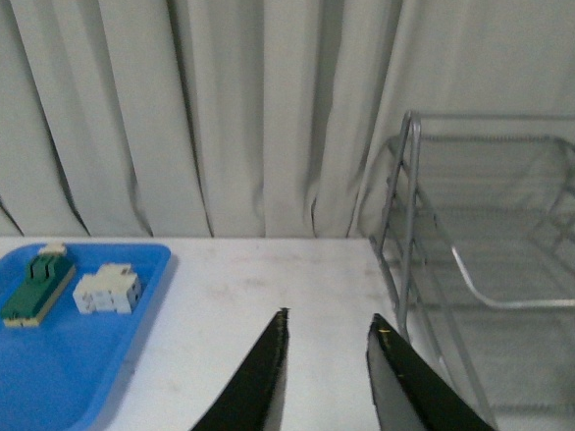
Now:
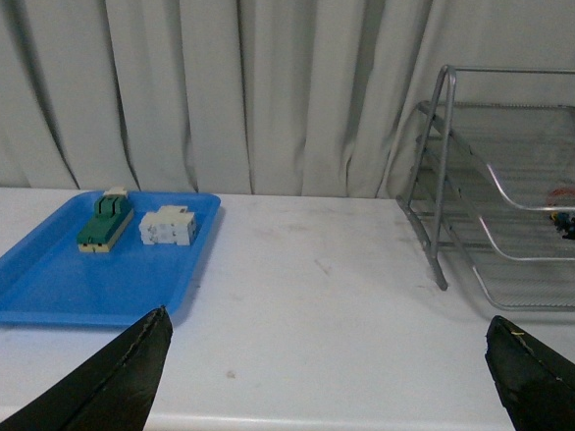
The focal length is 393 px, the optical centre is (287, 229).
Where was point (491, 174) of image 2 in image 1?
[457, 262]
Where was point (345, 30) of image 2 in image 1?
[298, 66]
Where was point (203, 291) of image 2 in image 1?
[138, 378]
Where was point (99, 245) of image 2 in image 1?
[27, 319]
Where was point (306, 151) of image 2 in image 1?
[265, 194]
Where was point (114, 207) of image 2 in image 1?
[47, 270]
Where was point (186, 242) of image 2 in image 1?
[127, 310]
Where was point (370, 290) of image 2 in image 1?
[328, 370]
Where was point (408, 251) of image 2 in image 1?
[376, 313]
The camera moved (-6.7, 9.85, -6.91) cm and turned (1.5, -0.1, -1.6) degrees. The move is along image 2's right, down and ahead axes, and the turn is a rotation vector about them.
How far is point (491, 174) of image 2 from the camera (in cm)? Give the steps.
Same point in image 1: (457, 262)
Lens distortion: small
With the camera's turn undone = (457, 262) rotated by (-1.5, 0.1, 1.6) degrees = (457, 277)
Disparity in y = 277 - 174 = 103 px
Pixels from centre = 277 - 229 = 48 px
Depth = (focal length × move down - pixels from centre × move ahead) / disparity = (393 × 9.85 - 48 × (-6.91)) / 103 = (3871.05 - (-331.68)) / 103 = 4202.73 / 103 = 40.8 cm
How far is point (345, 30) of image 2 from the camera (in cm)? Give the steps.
Same point in image 1: (298, 66)
Lens distortion: small
With the camera's turn undone = (298, 66) rotated by (-1.5, 0.1, 1.6) degrees = (303, 78)
Disparity in y = 78 - 30 = 48 px
Pixels from centre = 78 - 229 = -151 px
Depth = (focal length × move down - pixels from centre × move ahead) / disparity = (393 × 9.85 - (-151) × (-6.91)) / 48 = (3871.05 - 1043.41) / 48 = 2827.64 / 48 = 58.9 cm
